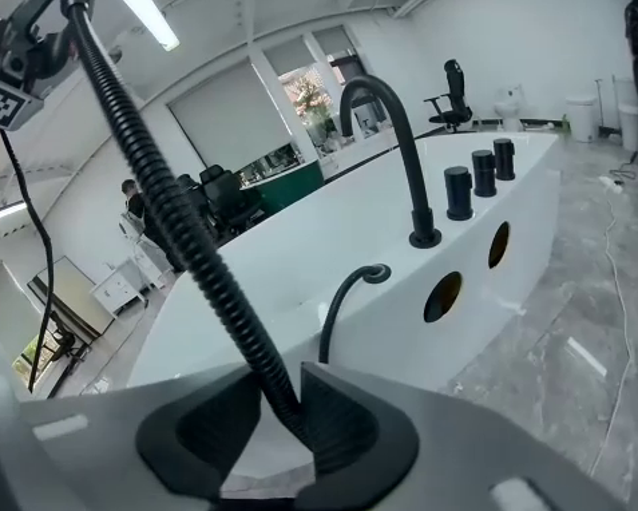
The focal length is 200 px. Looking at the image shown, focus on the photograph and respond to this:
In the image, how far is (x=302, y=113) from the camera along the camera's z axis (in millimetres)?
3141

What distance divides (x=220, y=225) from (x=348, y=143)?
2.746m

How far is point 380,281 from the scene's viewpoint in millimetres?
297

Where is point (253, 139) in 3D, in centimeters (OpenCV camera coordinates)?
(-106.9, -202.3, 310.2)

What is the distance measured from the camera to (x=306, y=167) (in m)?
2.799

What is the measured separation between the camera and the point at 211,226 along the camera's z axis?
87.09 inches

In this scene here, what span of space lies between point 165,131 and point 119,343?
363.7 centimetres

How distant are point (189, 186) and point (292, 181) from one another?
4.584ft

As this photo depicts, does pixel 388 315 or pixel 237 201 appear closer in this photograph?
pixel 388 315

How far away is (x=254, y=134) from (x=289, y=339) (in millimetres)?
3716

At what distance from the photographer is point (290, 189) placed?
9.241 feet

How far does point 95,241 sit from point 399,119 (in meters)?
4.907

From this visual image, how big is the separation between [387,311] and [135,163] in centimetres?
32.4

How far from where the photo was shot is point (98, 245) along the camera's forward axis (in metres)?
2.513

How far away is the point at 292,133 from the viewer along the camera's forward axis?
10.464ft

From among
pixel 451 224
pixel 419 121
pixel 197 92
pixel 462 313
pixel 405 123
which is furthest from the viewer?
pixel 419 121

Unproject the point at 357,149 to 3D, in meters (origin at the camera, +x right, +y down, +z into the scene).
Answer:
(0.750, -1.939, 3.516)

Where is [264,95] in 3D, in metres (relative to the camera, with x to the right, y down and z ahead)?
(-0.821, -2.726, 2.833)

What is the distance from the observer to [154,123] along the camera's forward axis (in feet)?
7.612

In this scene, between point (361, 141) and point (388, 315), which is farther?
point (361, 141)

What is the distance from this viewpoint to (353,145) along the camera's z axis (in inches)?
136.74

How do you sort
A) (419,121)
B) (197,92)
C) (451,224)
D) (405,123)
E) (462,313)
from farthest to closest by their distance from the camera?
1. (419,121)
2. (197,92)
3. (462,313)
4. (451,224)
5. (405,123)

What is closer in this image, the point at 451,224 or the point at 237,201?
the point at 451,224
